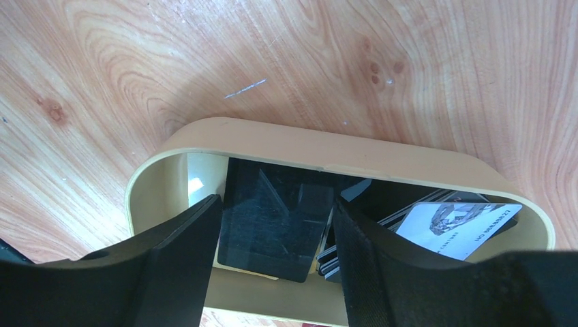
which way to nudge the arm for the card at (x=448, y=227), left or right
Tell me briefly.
To center on the card at (x=448, y=227), the arm must translate right.
